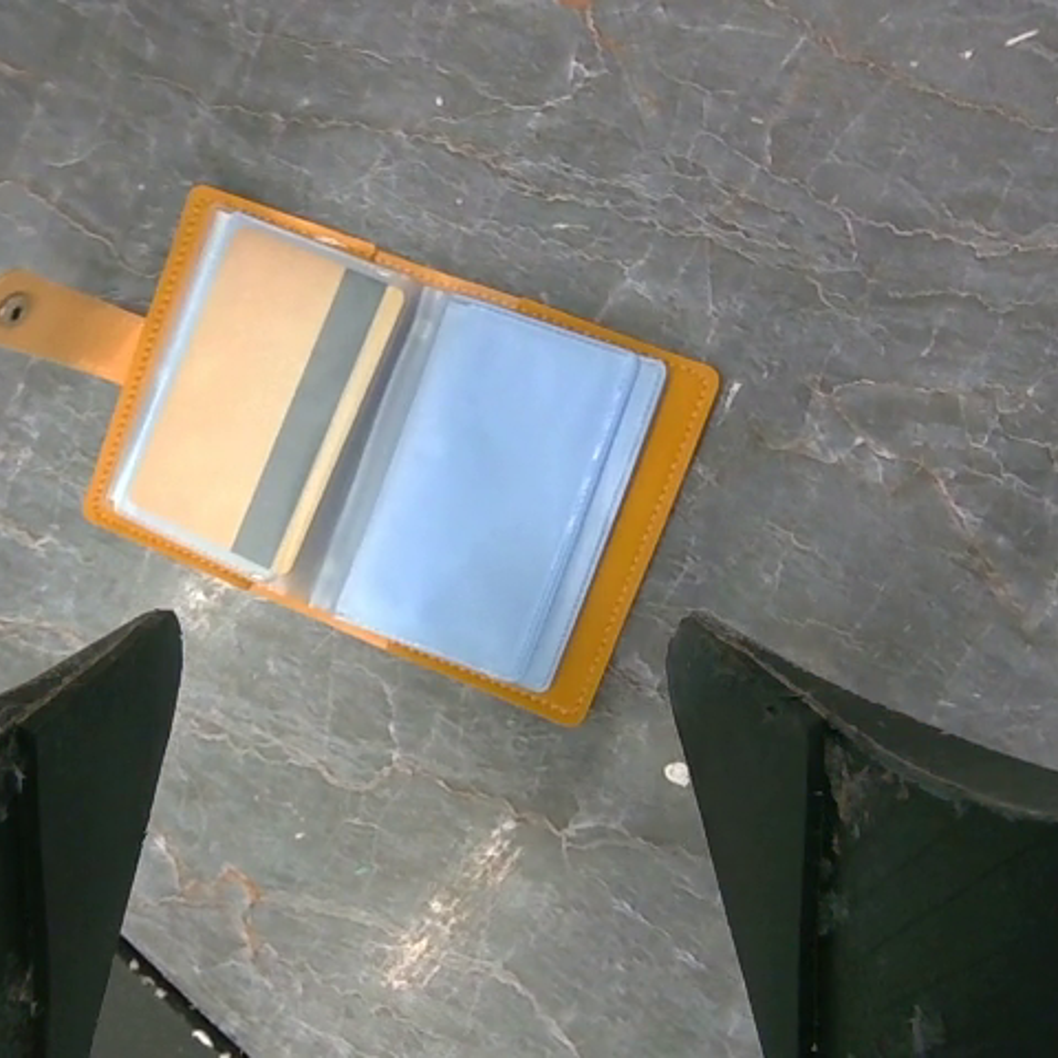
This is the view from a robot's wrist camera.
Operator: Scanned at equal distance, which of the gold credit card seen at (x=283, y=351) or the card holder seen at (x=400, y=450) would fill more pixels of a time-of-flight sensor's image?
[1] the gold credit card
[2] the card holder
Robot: 2
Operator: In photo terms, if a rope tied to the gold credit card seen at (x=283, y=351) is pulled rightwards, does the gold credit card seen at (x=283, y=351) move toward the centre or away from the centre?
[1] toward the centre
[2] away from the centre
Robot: 1
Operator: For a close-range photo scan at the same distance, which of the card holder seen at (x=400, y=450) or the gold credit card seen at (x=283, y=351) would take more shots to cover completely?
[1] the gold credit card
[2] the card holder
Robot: 2
